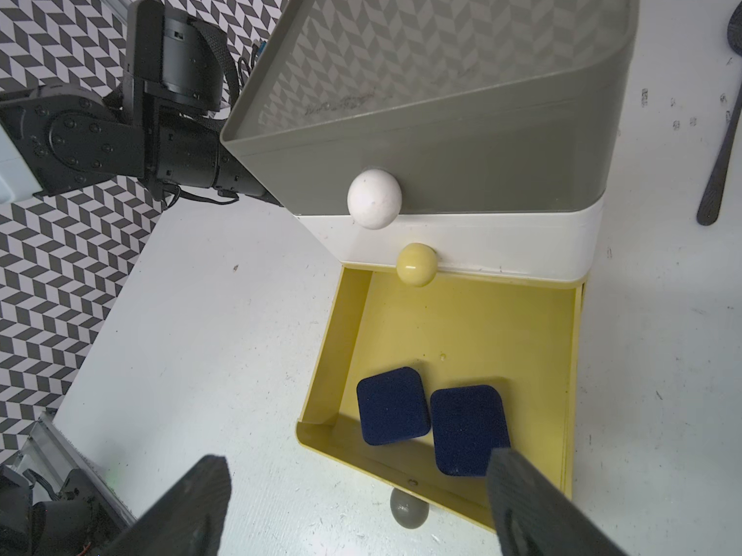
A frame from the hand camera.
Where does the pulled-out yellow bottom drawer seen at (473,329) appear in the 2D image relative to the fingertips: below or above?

Above

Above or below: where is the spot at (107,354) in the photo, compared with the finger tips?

Above

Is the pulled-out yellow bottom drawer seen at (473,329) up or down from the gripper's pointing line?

Down

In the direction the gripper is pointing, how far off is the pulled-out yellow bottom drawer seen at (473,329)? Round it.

18 centimeters

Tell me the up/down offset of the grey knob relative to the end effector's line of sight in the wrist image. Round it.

15 centimeters down

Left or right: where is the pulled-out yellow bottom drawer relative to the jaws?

Right

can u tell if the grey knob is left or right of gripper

Right

